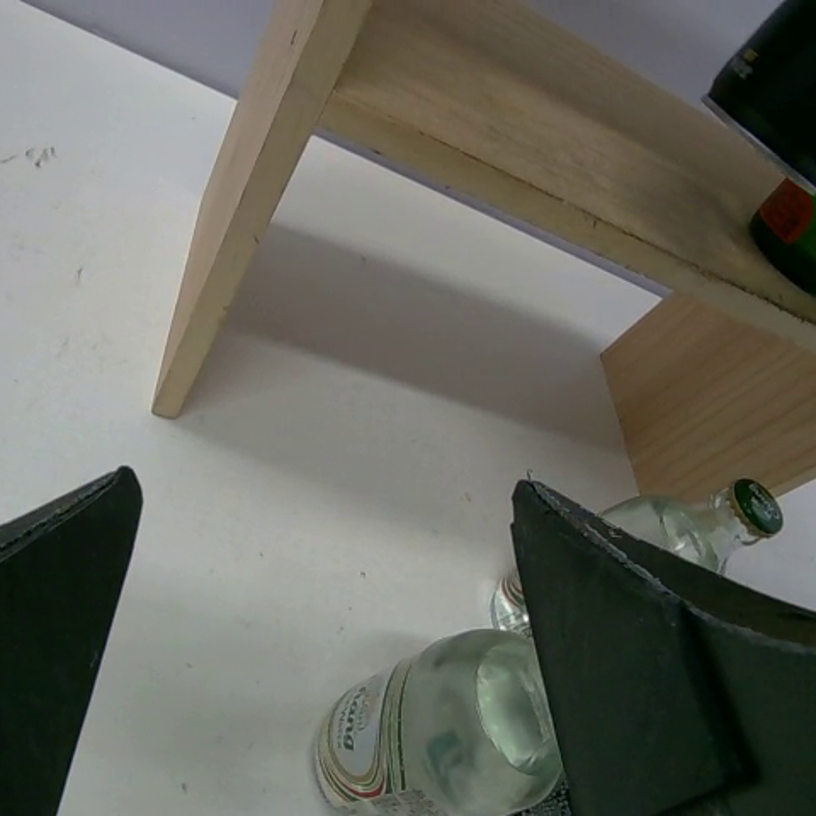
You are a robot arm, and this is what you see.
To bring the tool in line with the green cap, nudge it right.
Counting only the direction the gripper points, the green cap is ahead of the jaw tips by 7.5 cm.
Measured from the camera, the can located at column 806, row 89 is 20.8 cm away.
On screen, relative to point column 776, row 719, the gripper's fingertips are higher.
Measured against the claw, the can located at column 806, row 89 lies right.
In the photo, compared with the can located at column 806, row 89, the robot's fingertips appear lower.
